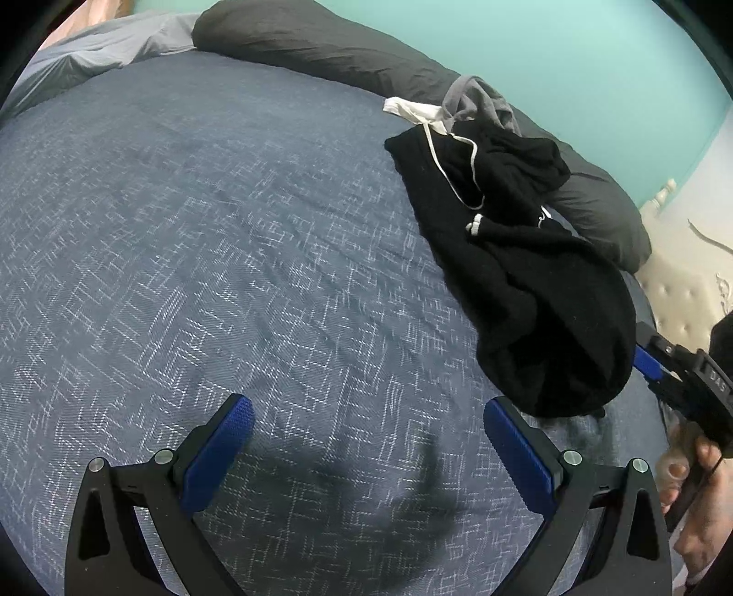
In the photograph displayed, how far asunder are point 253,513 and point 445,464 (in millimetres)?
117

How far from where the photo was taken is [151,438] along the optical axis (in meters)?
0.09

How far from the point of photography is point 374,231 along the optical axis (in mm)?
243

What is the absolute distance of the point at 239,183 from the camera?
20.4cm

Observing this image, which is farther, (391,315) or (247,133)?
(247,133)

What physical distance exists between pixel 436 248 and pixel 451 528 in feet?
0.78

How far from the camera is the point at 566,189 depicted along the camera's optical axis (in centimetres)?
66.4

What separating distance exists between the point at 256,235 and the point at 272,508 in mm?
168

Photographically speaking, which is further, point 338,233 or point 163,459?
point 338,233

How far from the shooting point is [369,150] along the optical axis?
0.35 m

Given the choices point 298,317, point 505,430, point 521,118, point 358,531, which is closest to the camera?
point 505,430

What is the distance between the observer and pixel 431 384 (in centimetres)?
18.0

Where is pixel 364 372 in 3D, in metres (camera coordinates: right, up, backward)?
(-0.001, -0.035, -0.164)

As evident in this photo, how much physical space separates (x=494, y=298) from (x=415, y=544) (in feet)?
0.62

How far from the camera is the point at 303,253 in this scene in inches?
7.52

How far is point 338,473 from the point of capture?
12.8 cm

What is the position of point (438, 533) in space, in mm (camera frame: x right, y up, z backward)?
(44, -134, -130)

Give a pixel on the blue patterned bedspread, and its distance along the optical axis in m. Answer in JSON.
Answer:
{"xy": [206, 257], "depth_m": 0.155}
